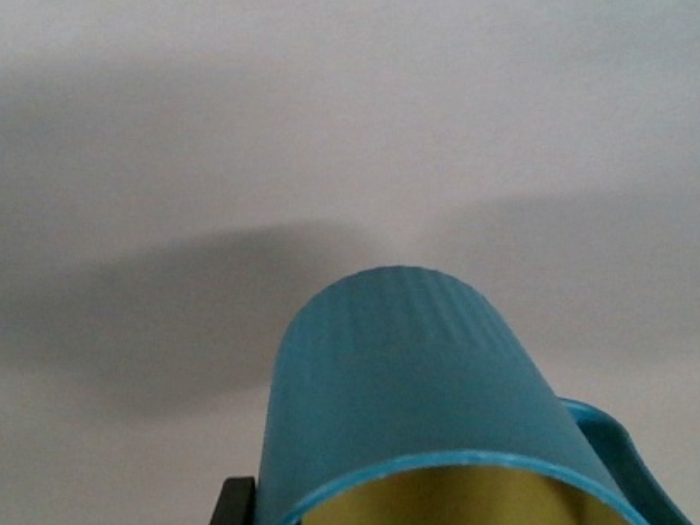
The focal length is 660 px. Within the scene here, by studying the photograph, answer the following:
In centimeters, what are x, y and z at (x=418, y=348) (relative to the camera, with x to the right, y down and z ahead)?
(1.5, 1.9, 14.8)

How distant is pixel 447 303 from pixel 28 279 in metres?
0.206

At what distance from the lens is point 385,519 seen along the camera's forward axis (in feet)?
0.660

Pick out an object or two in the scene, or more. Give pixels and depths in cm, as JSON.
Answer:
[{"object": "cup", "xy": [438, 421], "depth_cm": 12.3}]

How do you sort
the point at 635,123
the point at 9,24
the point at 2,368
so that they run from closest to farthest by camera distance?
1. the point at 9,24
2. the point at 635,123
3. the point at 2,368

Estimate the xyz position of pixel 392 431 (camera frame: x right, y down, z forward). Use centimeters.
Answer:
(0.8, 3.1, 12.2)

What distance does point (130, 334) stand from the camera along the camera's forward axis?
12.01 inches

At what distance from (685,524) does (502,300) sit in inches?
6.23

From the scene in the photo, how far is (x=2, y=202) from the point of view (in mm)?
274

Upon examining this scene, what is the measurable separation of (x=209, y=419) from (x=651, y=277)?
22.0cm

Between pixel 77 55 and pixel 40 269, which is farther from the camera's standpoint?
pixel 40 269

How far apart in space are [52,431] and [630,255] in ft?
0.950

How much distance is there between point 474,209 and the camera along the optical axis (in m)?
0.293

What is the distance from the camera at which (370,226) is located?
0.294 m

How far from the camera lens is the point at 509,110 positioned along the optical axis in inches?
10.92

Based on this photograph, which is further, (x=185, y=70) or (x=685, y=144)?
(x=685, y=144)

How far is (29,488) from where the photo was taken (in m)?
0.333

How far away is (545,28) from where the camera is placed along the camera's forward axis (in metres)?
0.265
